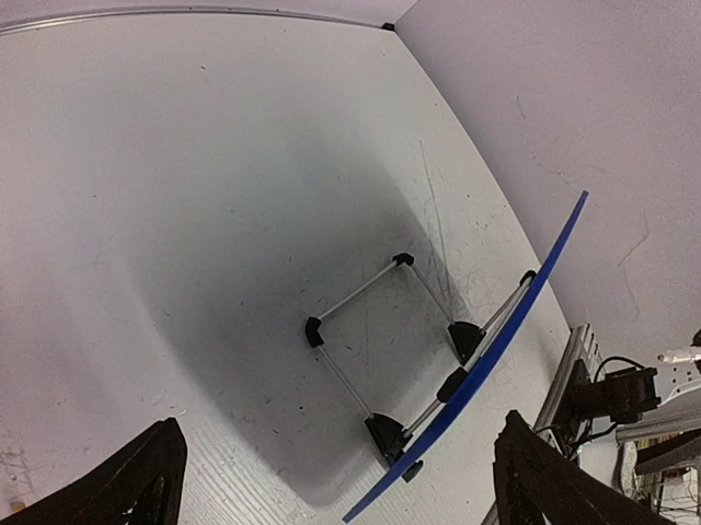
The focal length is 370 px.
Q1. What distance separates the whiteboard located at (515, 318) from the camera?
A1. 14.4 cm.

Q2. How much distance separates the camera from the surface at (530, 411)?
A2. 46.5 cm.

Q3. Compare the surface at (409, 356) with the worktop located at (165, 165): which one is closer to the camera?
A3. The worktop located at (165, 165).

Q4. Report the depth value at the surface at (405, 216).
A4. 44.3 cm.

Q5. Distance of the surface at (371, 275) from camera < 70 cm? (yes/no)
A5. Yes.

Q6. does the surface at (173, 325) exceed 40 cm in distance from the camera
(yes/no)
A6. No.

